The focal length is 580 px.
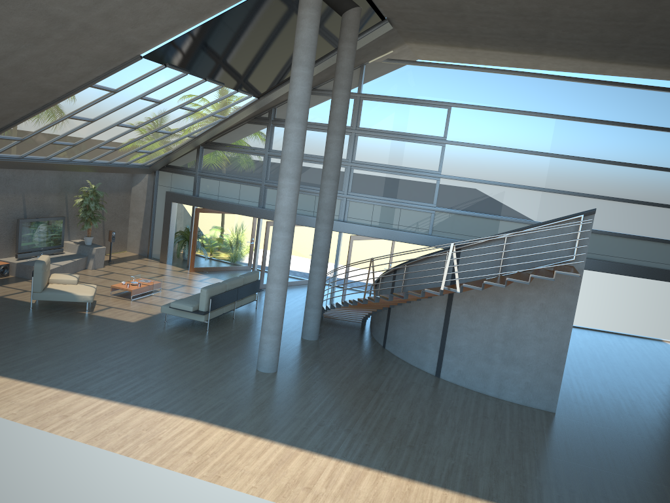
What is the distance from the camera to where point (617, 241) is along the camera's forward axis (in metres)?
15.0

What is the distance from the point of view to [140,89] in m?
11.8

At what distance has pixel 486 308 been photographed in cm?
1059

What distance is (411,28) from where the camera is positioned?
44.2 feet

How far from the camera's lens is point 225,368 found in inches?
405

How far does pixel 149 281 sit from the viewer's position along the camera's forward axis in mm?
14799

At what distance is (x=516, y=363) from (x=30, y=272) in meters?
11.6

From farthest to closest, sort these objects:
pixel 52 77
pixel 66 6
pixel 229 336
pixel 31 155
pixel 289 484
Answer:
pixel 31 155 → pixel 229 336 → pixel 52 77 → pixel 66 6 → pixel 289 484

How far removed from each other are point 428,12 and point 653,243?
8319mm

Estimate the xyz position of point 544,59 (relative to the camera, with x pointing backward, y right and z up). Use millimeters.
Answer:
(-14877, 5377, 4907)

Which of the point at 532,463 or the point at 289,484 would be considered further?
the point at 532,463

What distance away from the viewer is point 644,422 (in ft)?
34.0

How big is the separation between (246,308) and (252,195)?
160 inches

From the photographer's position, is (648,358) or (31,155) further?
(648,358)

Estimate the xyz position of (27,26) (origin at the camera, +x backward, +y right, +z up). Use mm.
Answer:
(-8257, -4371, 3198)

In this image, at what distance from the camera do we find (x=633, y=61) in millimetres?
13784

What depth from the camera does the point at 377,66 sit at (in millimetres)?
15504

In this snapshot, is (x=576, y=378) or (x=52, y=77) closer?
(x=52, y=77)

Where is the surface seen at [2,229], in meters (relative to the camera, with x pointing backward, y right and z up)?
(-14.62, -8.37, 0.55)

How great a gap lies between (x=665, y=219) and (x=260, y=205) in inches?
427

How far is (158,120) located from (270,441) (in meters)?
9.11

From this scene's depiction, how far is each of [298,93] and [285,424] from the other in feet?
17.2

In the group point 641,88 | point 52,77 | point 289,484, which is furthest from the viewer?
point 641,88
